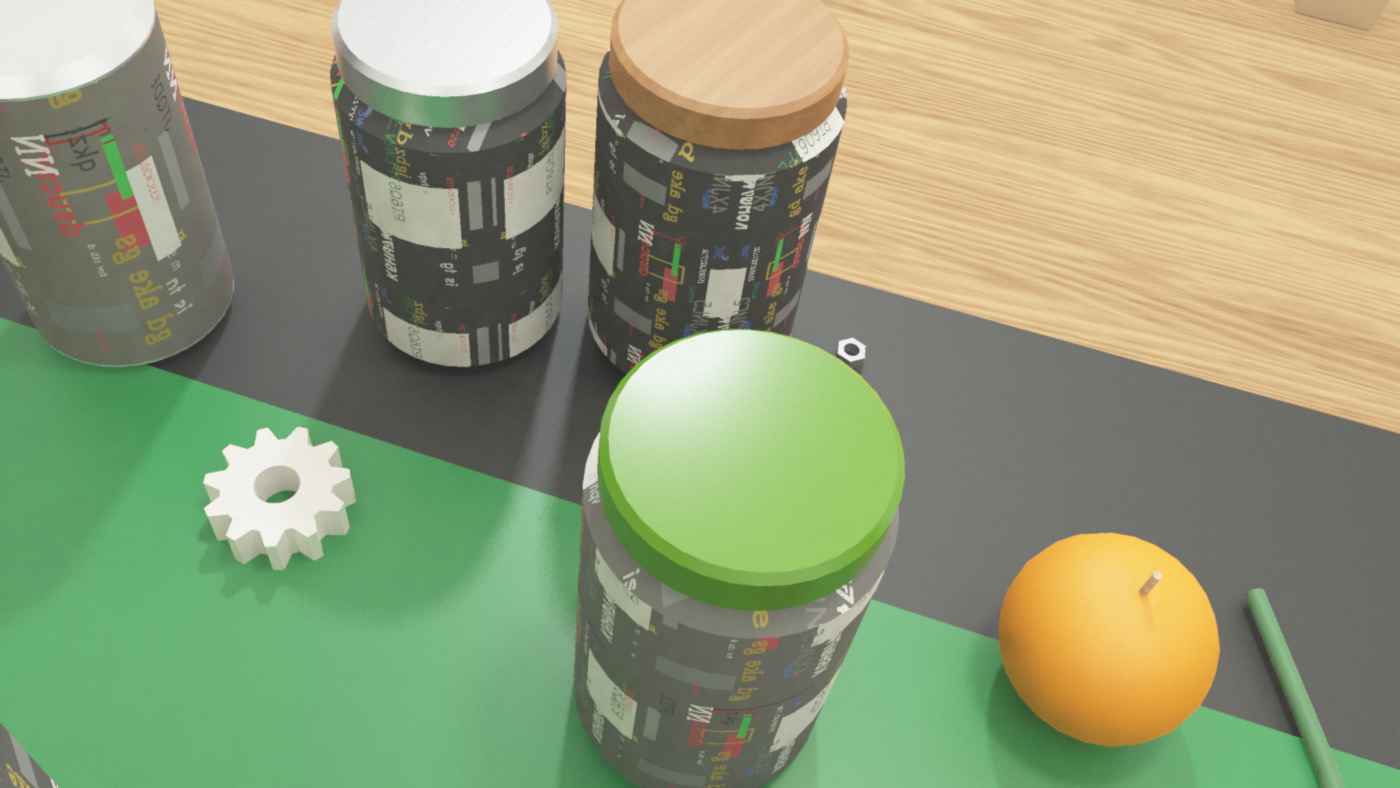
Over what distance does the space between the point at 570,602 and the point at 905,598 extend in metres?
0.107

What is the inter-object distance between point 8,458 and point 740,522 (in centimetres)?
26.6

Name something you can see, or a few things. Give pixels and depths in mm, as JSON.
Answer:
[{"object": "gear", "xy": [289, 518], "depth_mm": 377}]

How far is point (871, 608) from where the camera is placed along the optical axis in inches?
15.55

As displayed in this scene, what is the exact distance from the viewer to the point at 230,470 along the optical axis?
0.384 m

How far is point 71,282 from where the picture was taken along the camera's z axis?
0.382 meters

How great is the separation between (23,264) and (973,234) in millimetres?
1421

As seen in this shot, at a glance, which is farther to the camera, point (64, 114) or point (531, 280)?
point (531, 280)

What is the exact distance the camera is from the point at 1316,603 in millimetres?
415

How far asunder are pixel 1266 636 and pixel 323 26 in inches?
65.95

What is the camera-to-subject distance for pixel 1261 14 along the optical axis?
2.040 m

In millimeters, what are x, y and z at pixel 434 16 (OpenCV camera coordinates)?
(-75, -107, 355)

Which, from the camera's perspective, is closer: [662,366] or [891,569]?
[662,366]

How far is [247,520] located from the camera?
1.229 feet

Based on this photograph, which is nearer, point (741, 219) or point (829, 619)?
point (829, 619)

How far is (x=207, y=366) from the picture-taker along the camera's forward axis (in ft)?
1.400

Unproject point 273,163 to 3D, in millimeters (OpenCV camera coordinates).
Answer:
(-166, -90, 487)

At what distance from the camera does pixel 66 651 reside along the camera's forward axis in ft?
1.182
